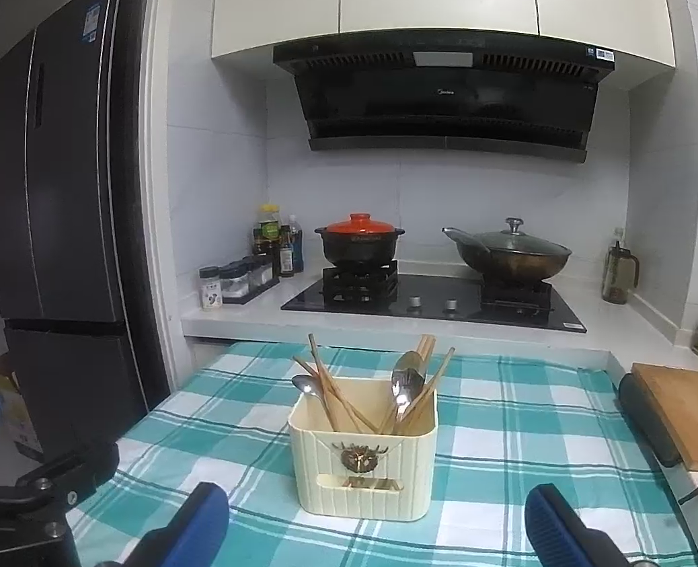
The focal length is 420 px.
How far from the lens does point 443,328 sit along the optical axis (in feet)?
2.91

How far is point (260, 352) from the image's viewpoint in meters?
0.91

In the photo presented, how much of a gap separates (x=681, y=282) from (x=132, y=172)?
4.440 feet

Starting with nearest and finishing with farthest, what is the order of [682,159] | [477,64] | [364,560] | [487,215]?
[364,560] → [682,159] → [477,64] → [487,215]

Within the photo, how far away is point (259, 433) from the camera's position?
610 millimetres

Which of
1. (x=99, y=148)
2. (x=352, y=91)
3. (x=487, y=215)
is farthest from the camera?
(x=487, y=215)

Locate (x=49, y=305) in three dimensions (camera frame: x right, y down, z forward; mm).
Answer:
(-996, 15, 1115)

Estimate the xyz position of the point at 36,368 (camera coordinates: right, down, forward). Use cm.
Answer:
(-119.3, 24.4, 121.8)

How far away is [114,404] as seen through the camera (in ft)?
3.61

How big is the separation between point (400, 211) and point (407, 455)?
3.607 feet

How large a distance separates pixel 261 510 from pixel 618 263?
121.4cm

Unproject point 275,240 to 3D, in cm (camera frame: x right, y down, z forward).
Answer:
(-24.9, -15.1, 139.1)

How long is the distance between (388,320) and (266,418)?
1.292 feet

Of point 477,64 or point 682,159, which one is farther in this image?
point 477,64

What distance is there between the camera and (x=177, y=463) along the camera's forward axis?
1.737ft

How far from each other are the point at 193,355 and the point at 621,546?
3.431 feet

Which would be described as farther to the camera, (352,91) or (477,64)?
(352,91)

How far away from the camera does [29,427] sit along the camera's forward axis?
4.745ft

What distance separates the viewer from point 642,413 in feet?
1.74

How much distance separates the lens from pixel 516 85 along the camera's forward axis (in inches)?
40.49

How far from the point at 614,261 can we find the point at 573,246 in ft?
0.54

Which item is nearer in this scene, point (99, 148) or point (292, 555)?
point (292, 555)

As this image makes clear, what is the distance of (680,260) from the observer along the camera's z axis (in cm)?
79.2
